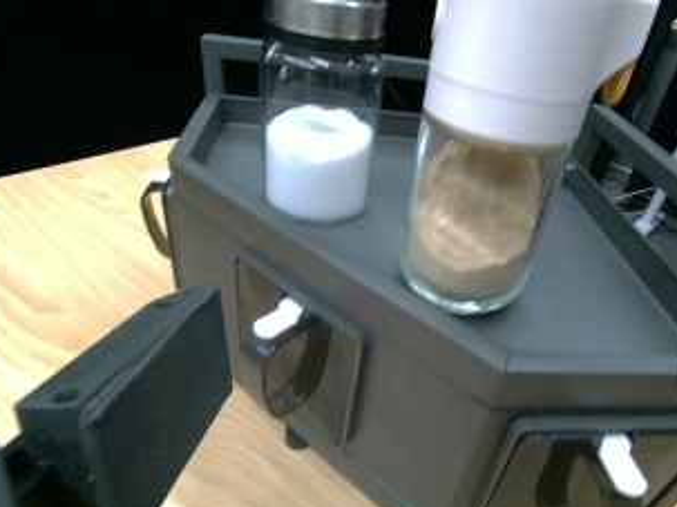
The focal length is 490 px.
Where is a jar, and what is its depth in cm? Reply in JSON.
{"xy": [320, 61], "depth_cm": 19.4}
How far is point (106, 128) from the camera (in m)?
0.791
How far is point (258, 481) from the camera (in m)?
0.229
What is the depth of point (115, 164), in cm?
43.5
